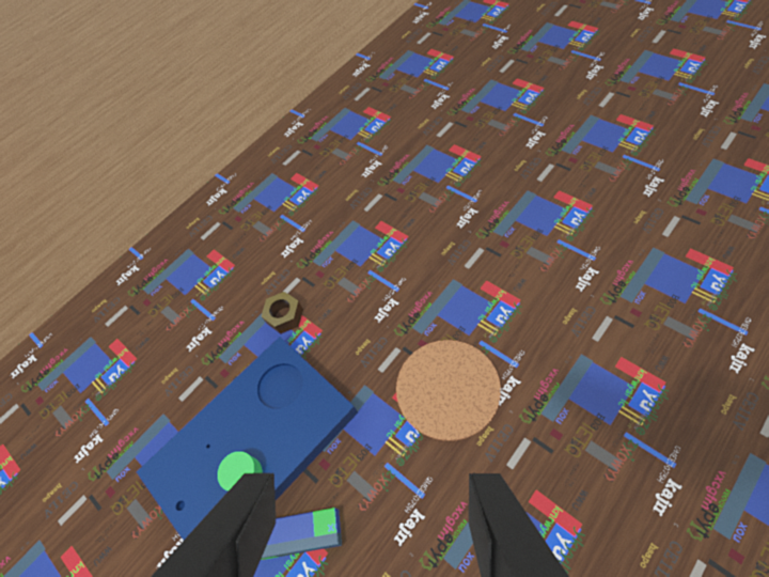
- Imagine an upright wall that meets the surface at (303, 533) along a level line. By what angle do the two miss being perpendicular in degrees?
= 0
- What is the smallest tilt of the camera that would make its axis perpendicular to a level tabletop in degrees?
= 32
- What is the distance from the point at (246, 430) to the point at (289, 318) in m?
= 0.12
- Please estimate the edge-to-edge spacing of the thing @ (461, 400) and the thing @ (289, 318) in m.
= 0.13
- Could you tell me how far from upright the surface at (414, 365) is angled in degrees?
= 90
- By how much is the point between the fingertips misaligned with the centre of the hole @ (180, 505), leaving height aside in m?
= 0.23
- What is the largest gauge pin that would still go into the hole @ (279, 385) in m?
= 0.05
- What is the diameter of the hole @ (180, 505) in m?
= 0.01
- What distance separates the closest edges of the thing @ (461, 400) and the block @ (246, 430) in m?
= 0.04
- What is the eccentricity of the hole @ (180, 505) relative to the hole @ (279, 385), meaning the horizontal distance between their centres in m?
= 0.14
